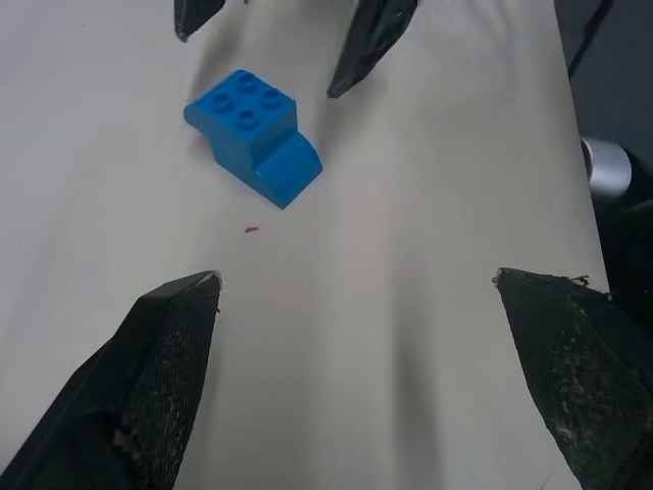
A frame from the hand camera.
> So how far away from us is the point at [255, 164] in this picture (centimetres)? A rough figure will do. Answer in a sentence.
The point at [255, 164] has a depth from the camera of 17 centimetres.
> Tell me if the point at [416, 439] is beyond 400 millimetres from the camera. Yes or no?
no
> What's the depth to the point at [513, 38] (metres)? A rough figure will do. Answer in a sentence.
The estimated depth of the point at [513, 38] from the camera is 0.25 metres.
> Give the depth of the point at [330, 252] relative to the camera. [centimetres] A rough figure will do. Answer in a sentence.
The distance from the camera to the point at [330, 252] is 18 centimetres.
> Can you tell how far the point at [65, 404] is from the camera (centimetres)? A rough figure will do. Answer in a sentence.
In this image, the depth of the point at [65, 404] is roughly 6 centimetres.
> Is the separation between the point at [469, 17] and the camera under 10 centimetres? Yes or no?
no
